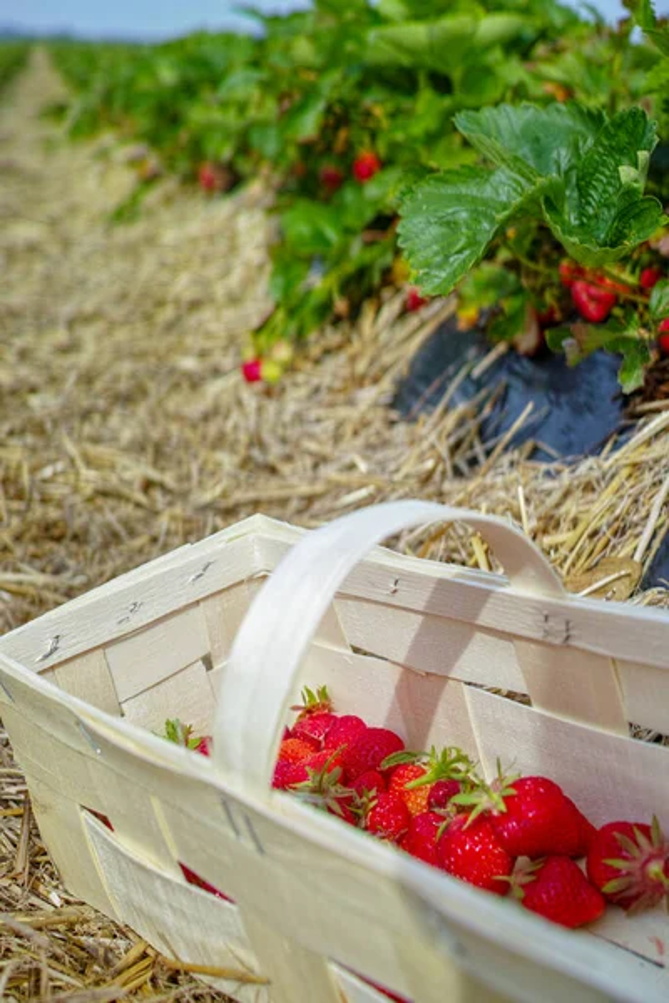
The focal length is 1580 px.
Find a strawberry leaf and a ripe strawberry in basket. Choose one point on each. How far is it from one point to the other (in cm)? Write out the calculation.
Strawberry leaf: at (536, 188), depth ≈ 72.0 cm
Ripe strawberry in basket: at (531, 816), depth ≈ 59.4 cm
Difference in the image plane ≈ 26.1 cm
Depth difference = 72.0 - 59.4 = 12.6 cm
Distance = sqrt(difference in the image plane^2 + depth difference^2) = sqrt(26.1^2 + 12.6^2) = 29.0 cm
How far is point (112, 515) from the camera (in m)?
1.00
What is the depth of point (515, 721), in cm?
65.3
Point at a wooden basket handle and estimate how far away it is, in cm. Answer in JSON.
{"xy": [301, 619], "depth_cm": 51.1}
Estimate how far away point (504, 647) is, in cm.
63.9
